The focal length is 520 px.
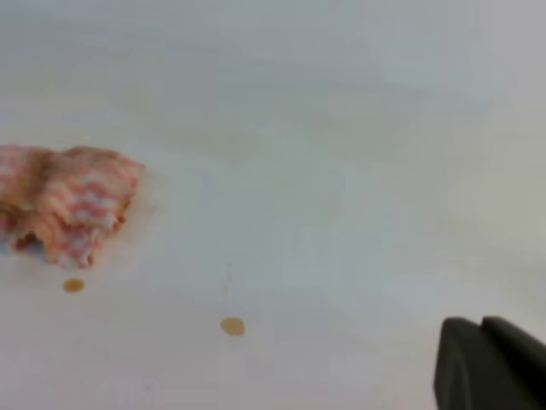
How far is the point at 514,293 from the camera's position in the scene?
0.361 meters

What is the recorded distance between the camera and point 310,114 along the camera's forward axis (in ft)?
1.675

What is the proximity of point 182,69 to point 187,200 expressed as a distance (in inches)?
8.27

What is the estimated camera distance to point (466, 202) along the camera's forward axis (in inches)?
17.17

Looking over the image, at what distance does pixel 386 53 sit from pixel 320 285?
12.94 inches

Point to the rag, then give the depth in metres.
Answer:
(60, 206), 0.321 metres

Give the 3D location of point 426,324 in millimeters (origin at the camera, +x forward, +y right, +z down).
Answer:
(328, 102, 65)

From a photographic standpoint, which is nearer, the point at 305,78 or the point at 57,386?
the point at 57,386

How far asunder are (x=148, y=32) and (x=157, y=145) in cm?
20.5

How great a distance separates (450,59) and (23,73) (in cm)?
42.8

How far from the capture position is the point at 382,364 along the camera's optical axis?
0.299 metres

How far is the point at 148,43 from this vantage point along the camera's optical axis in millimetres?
564

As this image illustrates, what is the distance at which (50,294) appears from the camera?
0.982ft

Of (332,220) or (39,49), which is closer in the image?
(332,220)

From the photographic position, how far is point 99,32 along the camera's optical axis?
56.6 cm

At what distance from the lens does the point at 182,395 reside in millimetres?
266

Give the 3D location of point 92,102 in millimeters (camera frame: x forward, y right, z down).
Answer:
(460, -151, -104)

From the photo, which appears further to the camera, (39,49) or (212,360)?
(39,49)
